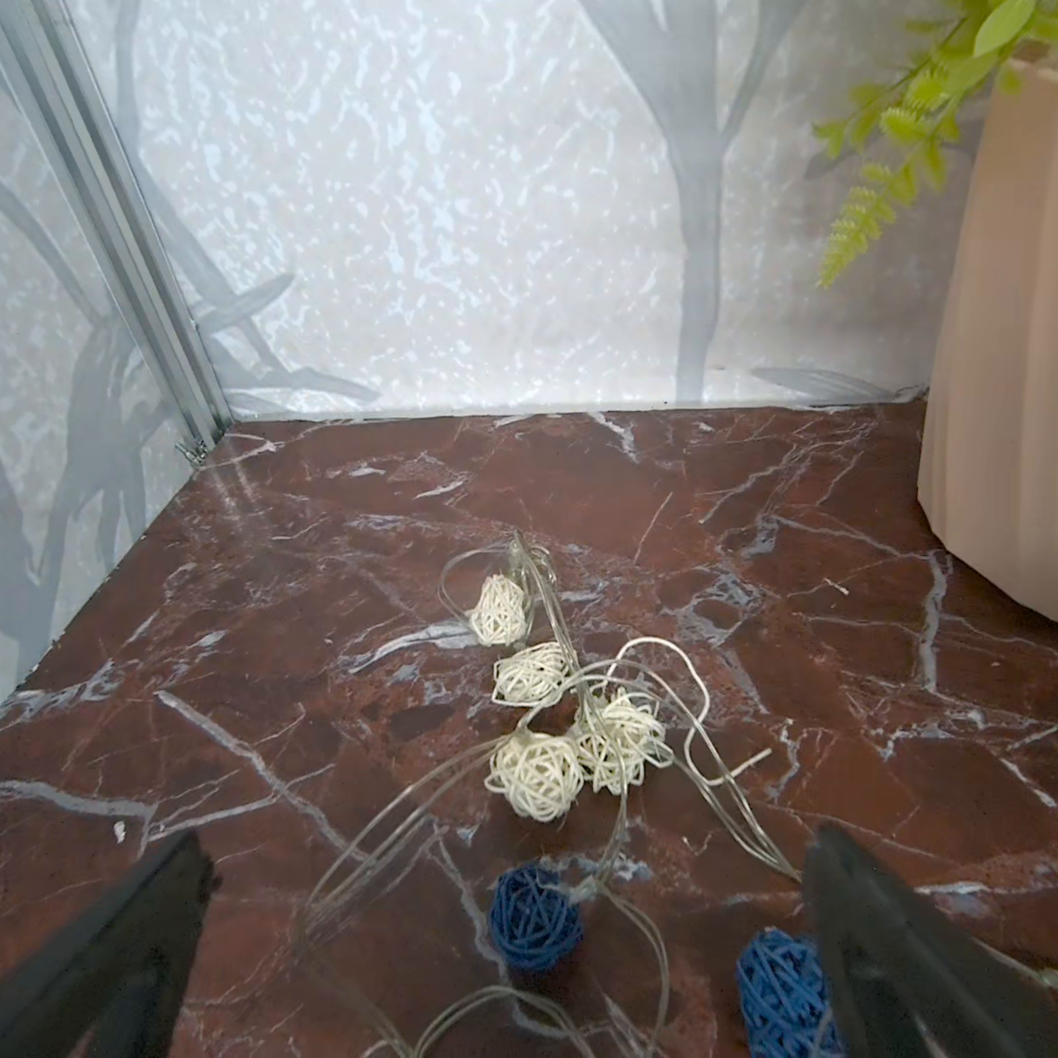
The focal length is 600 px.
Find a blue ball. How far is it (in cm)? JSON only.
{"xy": [536, 921], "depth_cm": 17.7}
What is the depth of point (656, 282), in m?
0.411
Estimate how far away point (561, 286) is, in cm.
42.1
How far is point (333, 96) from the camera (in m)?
0.368
